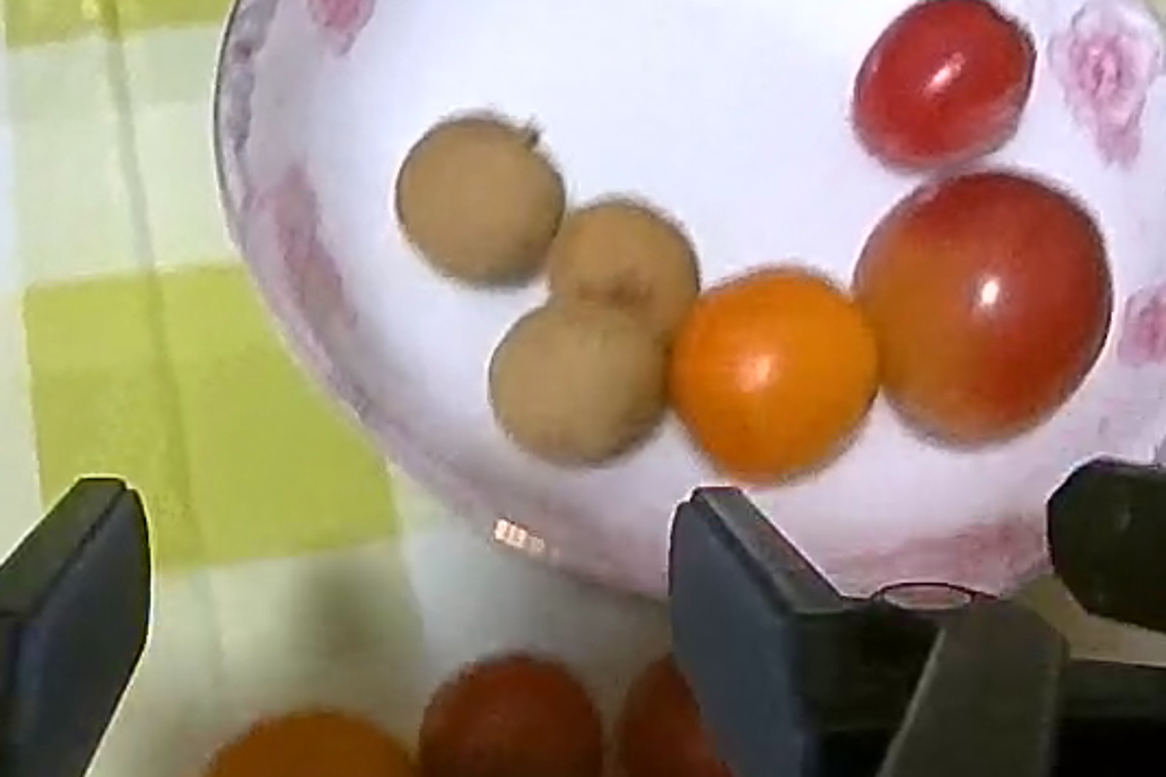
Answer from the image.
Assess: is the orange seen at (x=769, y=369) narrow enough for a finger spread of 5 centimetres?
yes

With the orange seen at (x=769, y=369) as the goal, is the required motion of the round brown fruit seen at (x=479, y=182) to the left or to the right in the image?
right

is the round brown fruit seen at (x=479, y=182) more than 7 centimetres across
no

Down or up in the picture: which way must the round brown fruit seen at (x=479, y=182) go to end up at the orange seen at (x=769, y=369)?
down

